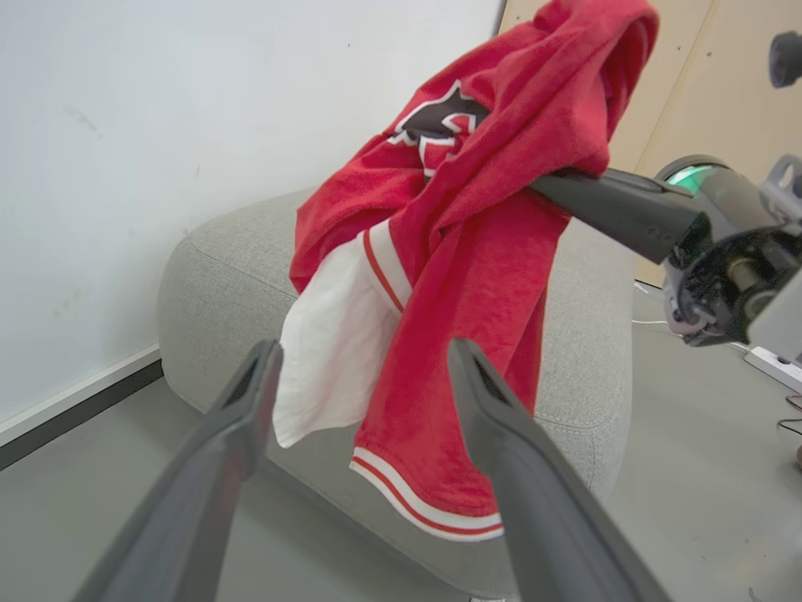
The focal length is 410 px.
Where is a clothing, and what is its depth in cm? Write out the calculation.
Position in the image: (426, 231)
Edges: (312, 196), (549, 270)
Span in the image = √((549 − 312)² + (270 − 196)²) = 248 px
Real span ≈ 11.9 cm
Distance from the camera = focal length × real span / span in the image = 410 × 11.9 / 248 = 19.7 cm
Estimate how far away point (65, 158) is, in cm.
47.0
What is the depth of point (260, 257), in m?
0.47
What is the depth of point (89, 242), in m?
0.54
